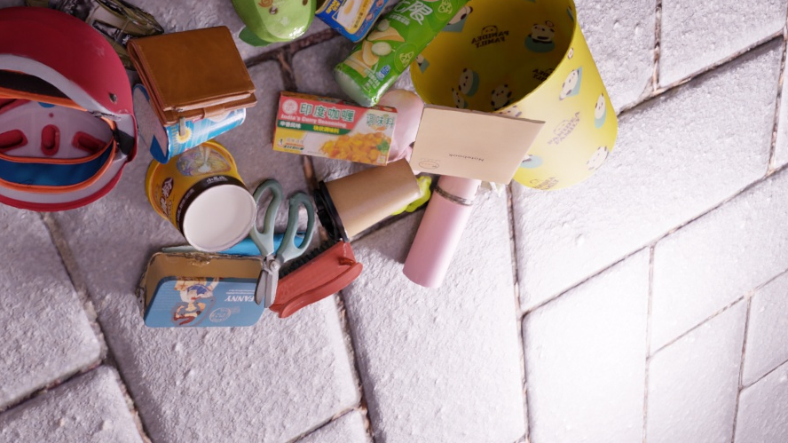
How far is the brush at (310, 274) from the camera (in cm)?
117.2
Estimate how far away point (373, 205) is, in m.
1.083
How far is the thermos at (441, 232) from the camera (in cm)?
126.6
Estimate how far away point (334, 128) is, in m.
1.062
